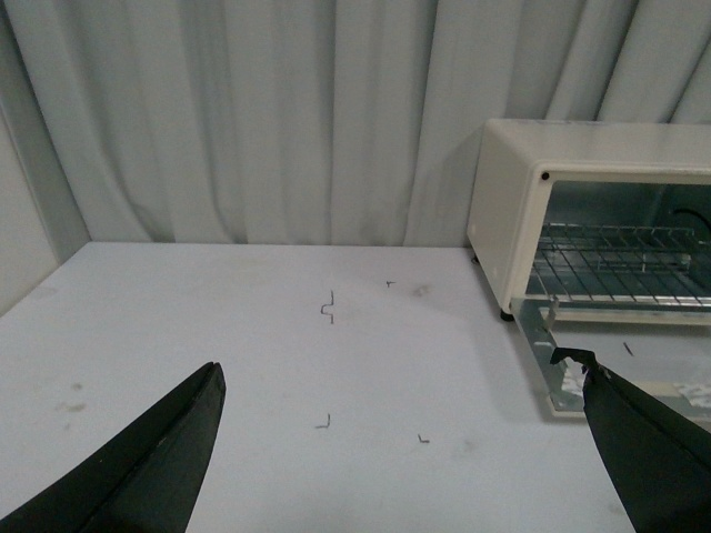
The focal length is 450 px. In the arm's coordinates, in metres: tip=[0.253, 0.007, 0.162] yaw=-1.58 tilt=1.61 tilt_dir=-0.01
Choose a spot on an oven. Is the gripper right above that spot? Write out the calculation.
Oven: at (511, 210)
Where the gripper would land: below the image
Offset right in the image ~ 0.164 m
Offset up in the image ~ 0.376 m
Image right, in the arm's axes = (cos(yaw), sin(yaw)) = (cos(-1.58), sin(-1.58)) = (-0.009, -1.000)
Image up, in the arm's axes = (-sin(yaw), cos(yaw)) = (1.000, -0.009)
Move = offset right * image right + offset up * image up = 0.164 * (-0.009, -1.000) + 0.376 * (1.000, -0.009) = (0.375, -0.167) m
Goal = tip + move = (0.253, 0.007) + (0.375, -0.167) = (0.628, -0.160) m
Length of the move = sqrt(0.375**2 + (-0.167)**2) = 0.411 m
Lined up (within 0.02 m)? 0.411 >= 0.02, so no
